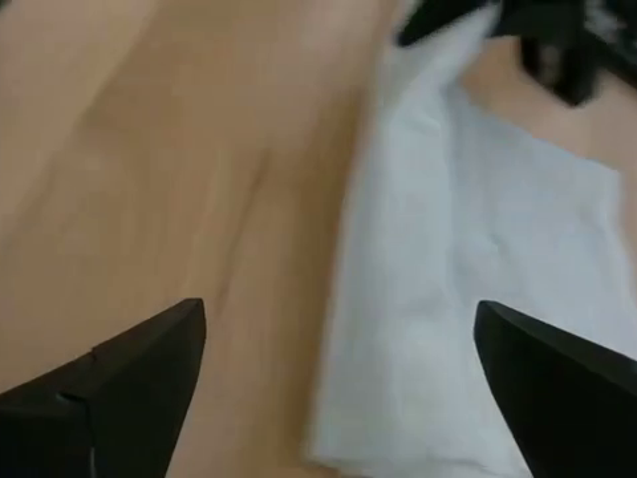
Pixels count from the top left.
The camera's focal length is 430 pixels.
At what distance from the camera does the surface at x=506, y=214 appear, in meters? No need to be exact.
about 0.25 meters

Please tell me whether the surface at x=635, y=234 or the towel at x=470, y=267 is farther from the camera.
the surface at x=635, y=234

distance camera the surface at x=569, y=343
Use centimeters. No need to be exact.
about 8 centimeters

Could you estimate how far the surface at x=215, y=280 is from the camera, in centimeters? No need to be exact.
about 15 centimeters

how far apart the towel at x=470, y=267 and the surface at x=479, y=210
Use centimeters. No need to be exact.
about 4 centimeters

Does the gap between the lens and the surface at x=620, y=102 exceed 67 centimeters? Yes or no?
no

